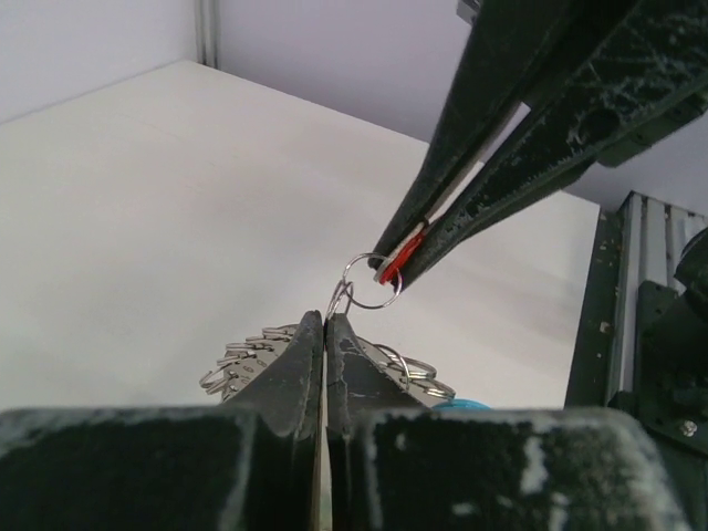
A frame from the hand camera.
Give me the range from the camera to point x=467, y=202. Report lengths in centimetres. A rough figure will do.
13 centimetres.
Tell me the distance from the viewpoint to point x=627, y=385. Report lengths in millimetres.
407 millimetres.
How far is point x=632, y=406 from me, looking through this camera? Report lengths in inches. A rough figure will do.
15 inches.
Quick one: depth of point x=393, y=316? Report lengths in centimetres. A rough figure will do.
43 centimetres.
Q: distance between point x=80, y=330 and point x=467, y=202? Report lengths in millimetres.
343 millimetres.
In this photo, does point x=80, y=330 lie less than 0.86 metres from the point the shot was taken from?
Yes.
